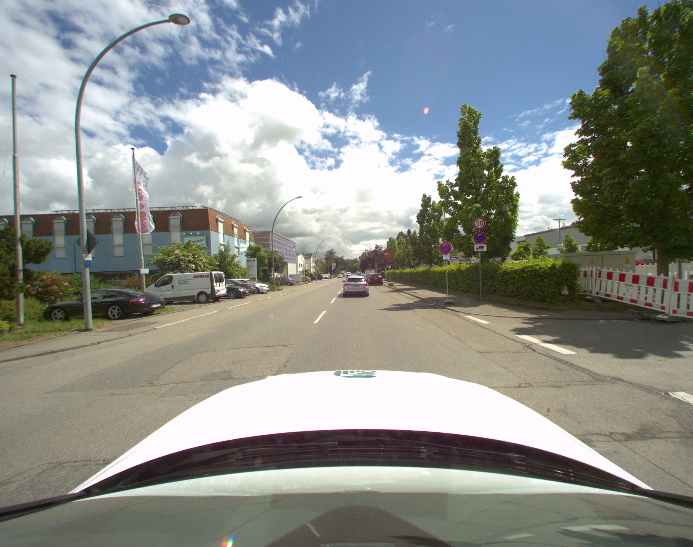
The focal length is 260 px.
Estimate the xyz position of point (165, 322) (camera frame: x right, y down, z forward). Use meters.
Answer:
(-7.15, 1.92, 9.97)

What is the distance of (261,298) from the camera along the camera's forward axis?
2039 centimetres

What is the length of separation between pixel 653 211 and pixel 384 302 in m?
10.1

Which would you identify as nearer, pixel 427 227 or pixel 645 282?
pixel 645 282

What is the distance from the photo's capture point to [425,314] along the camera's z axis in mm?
9540

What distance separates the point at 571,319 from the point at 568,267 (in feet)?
7.28

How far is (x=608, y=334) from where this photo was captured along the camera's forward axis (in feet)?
19.0

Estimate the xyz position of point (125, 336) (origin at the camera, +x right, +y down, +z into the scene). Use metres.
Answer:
(-6.66, 1.87, 7.64)

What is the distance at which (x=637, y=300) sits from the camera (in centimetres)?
743

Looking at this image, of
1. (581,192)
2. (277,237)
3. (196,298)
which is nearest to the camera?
(581,192)

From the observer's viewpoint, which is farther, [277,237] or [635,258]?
[277,237]

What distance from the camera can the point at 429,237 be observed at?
22.9m

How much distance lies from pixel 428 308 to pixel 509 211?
6.33 metres

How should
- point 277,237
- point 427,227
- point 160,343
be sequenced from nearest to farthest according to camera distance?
1. point 160,343
2. point 427,227
3. point 277,237

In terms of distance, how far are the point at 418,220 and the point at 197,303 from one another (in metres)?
19.0

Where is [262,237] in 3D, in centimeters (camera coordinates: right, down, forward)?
(-2181, -843, 6367)

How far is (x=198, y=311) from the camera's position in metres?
12.7

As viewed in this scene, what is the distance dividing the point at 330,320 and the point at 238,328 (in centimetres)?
288

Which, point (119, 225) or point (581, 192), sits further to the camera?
point (119, 225)

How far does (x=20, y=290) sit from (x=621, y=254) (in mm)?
21540

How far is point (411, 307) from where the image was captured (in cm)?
1165

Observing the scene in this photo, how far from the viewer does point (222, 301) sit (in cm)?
1730

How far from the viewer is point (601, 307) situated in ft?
26.6
